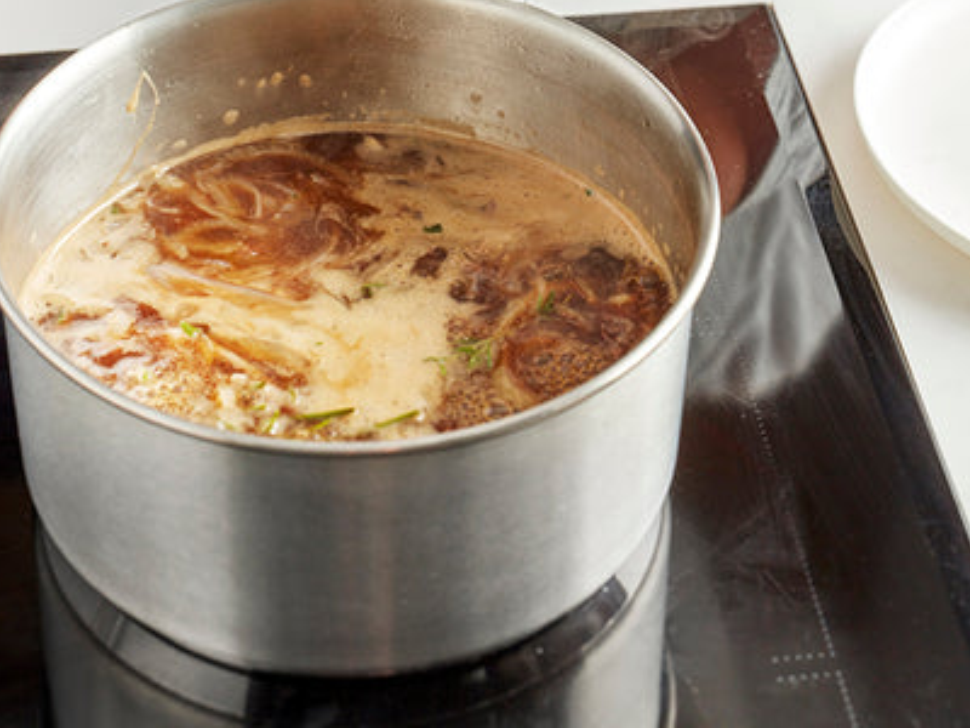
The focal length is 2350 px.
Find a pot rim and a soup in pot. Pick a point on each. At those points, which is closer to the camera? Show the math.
Pot rim: pixel (374, 442), depth ≈ 52.8 cm
Soup in pot: pixel (352, 282), depth ≈ 67.0 cm
Comparison: 52.8 < 67.0
Answer: pot rim
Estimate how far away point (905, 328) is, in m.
0.708
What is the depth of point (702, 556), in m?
0.634
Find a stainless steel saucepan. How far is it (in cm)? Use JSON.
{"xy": [350, 503], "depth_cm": 54.0}
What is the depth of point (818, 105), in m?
0.805
